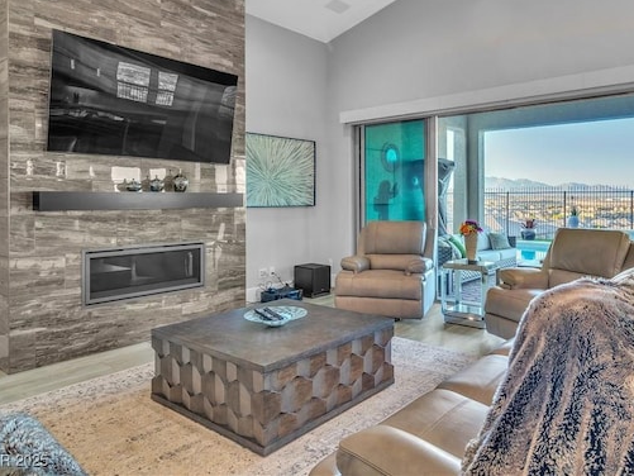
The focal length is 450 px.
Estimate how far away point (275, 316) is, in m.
2.750
